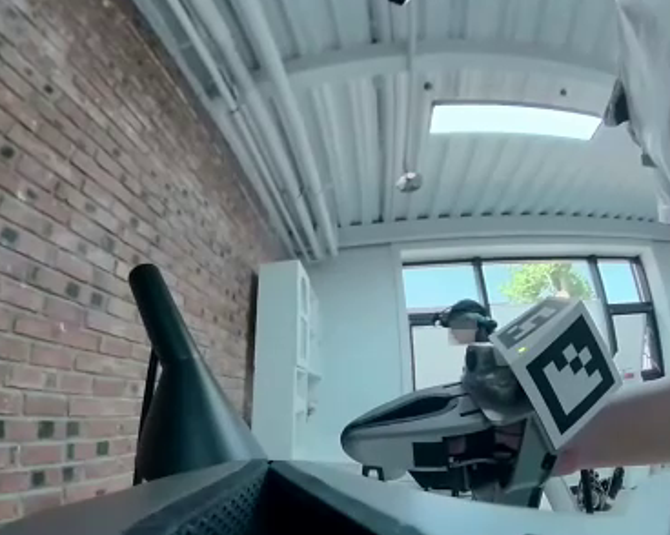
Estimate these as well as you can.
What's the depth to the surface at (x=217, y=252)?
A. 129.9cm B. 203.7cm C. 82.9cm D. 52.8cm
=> A
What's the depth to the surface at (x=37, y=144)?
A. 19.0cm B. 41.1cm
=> B
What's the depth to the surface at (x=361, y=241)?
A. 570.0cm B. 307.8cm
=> B
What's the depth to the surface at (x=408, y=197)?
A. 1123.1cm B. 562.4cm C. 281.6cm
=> C
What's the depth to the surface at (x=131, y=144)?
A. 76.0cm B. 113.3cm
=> A
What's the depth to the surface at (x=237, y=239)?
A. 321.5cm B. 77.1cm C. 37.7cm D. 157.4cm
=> D
